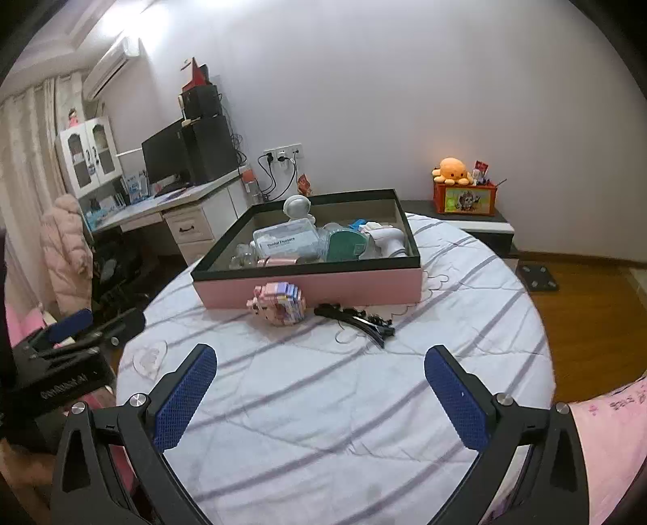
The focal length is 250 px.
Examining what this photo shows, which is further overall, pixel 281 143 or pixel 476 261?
pixel 281 143

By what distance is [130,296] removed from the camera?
1686mm

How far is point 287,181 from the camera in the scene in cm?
145.6

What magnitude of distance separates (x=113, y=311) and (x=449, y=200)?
2523mm

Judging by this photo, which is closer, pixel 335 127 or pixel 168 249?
pixel 335 127

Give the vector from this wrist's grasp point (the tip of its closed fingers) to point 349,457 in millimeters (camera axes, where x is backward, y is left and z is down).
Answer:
(-15, -22, 93)

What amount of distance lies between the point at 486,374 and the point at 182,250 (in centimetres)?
146.9

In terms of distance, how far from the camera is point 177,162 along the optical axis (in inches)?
52.83

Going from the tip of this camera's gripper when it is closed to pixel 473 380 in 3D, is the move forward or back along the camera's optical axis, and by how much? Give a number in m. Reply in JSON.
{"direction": "back", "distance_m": 0.056}

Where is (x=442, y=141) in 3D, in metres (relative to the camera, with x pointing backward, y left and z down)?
(-1.084, -0.674, -0.733)

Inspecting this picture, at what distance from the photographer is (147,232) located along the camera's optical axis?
2111 millimetres

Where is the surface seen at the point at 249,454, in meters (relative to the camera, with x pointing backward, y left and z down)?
(-0.155, 0.054, 0.140)

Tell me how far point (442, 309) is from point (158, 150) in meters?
1.90

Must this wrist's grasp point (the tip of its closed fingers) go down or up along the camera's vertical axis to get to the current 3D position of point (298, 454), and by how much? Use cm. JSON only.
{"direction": "down", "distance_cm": 9.6}

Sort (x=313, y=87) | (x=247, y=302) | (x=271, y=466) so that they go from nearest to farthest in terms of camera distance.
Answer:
(x=271, y=466) → (x=247, y=302) → (x=313, y=87)

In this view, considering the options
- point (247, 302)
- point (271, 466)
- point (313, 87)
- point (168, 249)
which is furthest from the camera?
point (168, 249)

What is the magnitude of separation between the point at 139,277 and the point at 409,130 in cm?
252.9

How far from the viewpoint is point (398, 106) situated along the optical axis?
1.04 metres

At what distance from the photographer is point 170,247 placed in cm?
215.9

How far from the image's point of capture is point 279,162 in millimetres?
1388

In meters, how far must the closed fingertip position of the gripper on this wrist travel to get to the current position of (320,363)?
0.10

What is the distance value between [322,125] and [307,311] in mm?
1276

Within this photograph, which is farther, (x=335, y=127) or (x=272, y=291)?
(x=335, y=127)

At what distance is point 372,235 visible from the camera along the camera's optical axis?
0.28 m

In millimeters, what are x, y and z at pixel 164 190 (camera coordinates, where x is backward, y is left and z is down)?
(-1472, 1110, -623)

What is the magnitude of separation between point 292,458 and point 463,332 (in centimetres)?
19.1

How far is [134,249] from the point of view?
1.61 metres
